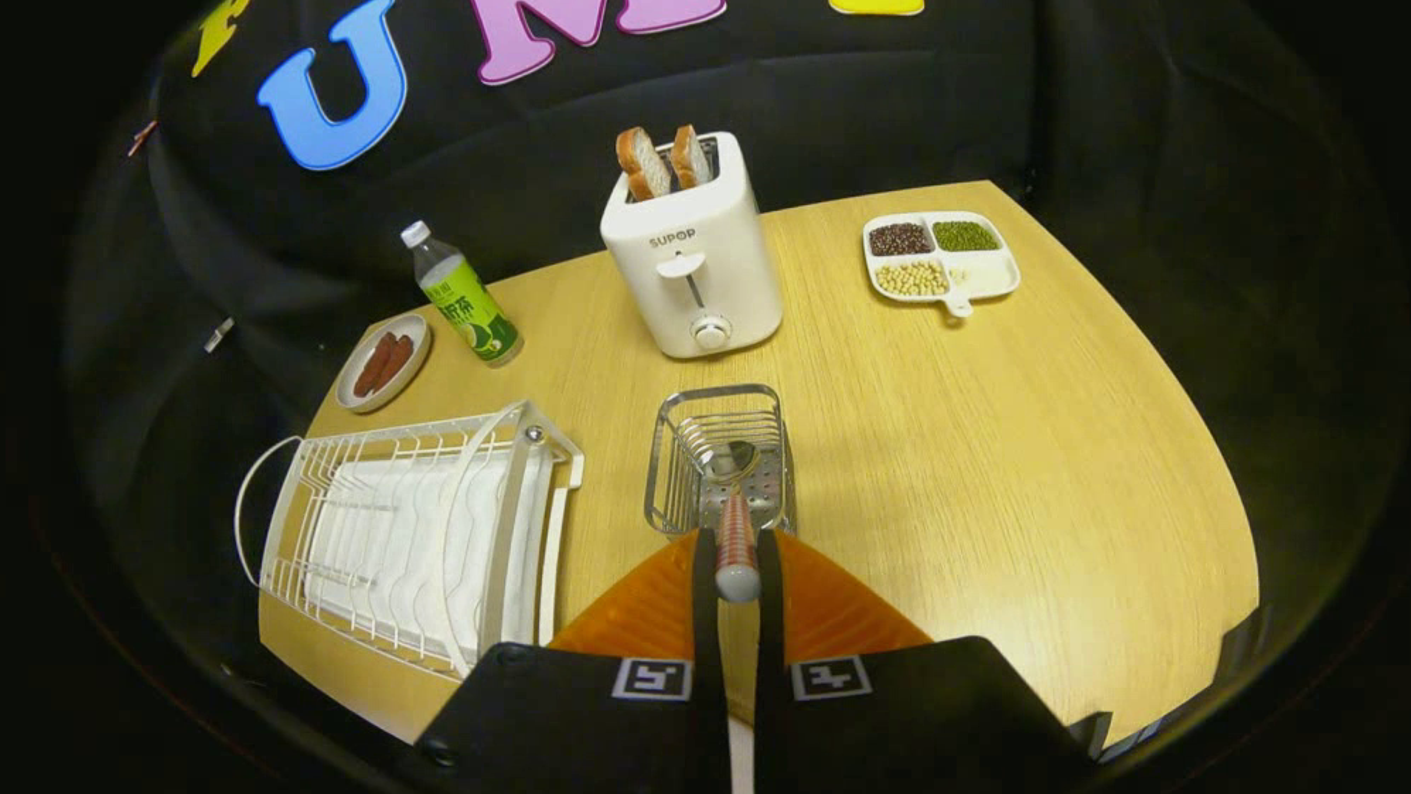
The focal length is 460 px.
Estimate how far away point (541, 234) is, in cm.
67.4
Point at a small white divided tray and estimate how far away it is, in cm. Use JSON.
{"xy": [978, 271], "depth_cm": 40.8}
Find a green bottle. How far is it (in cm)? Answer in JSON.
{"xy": [456, 292], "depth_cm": 41.7}
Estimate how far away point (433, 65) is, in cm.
40.9
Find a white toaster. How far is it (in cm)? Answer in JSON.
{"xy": [682, 239], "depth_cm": 32.3}
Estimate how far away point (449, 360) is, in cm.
53.7
